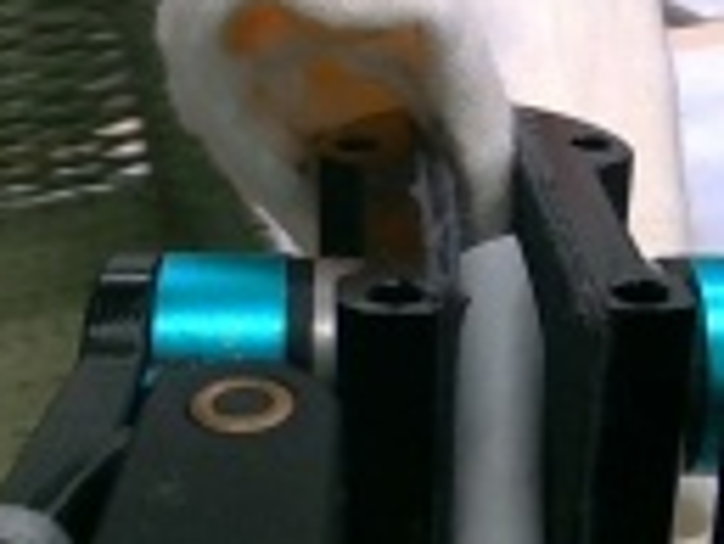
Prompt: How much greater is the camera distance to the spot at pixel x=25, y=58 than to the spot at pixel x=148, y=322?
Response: The extra depth of the spot at pixel x=25, y=58 over the spot at pixel x=148, y=322 is 38.3 cm.

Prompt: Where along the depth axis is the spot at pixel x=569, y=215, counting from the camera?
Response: The distance from the camera to the spot at pixel x=569, y=215 comes out to 9.1 cm.

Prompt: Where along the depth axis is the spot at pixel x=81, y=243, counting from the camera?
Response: Measured from the camera, the spot at pixel x=81, y=243 is 47.7 cm away.

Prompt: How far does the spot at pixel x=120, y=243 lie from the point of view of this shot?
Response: The depth of the spot at pixel x=120, y=243 is 47.7 cm.

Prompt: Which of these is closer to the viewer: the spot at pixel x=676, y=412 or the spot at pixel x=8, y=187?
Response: Between the spot at pixel x=676, y=412 and the spot at pixel x=8, y=187, the one that comes first in depth is the spot at pixel x=676, y=412.

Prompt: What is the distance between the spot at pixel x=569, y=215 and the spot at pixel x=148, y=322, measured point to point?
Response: The spot at pixel x=569, y=215 and the spot at pixel x=148, y=322 are 3.2 cm apart.

